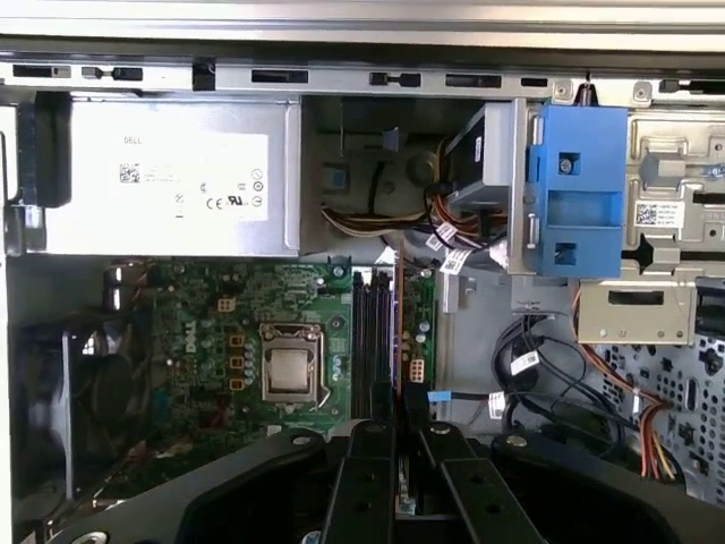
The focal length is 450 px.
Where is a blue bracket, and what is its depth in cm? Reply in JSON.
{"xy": [578, 164], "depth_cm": 21.6}
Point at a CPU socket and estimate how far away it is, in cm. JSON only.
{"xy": [292, 368], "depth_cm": 37.1}
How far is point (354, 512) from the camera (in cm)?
7.9
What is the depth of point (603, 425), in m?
0.38
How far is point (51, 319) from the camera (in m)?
0.25
